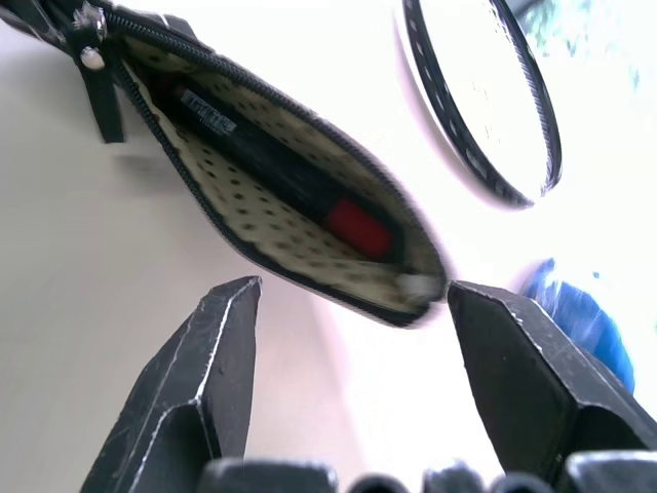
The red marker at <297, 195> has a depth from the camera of 169 mm.
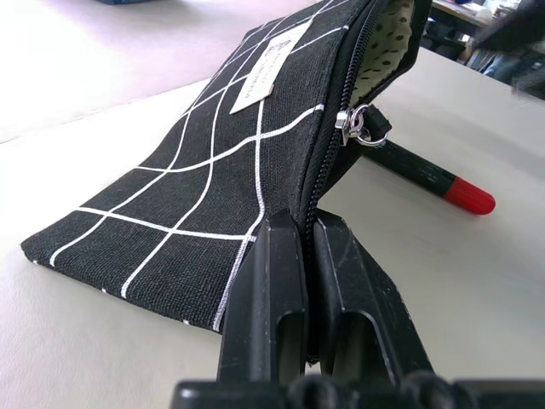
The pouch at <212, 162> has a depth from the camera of 152 mm.
